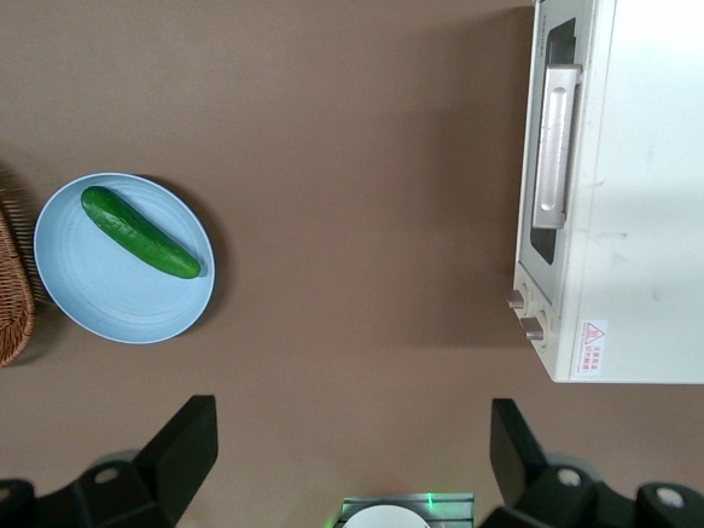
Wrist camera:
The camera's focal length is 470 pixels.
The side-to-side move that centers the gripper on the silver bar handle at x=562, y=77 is 0.14 meters to the right.
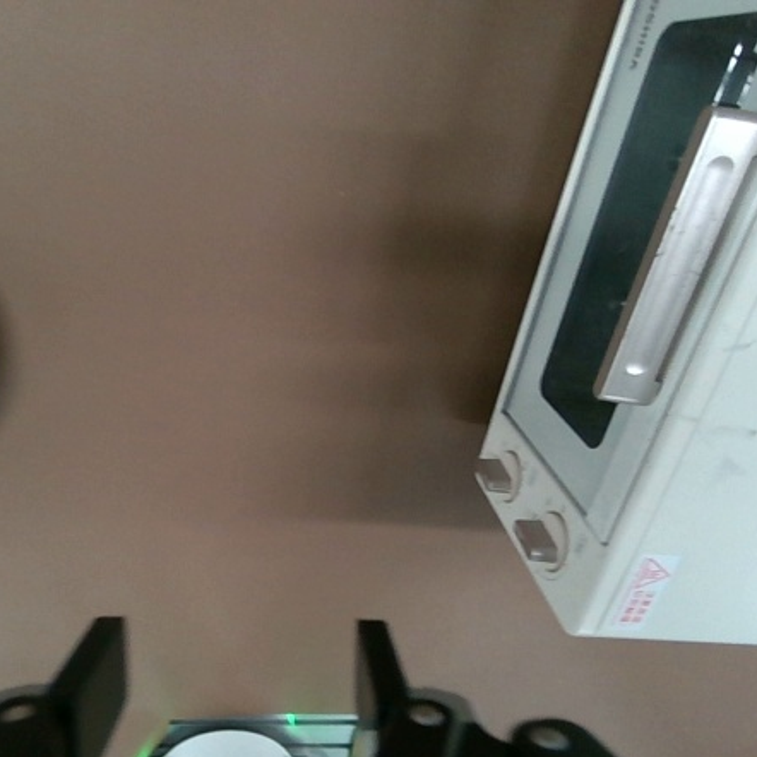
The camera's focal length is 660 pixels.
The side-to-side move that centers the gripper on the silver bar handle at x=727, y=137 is 0.19 meters to the right.
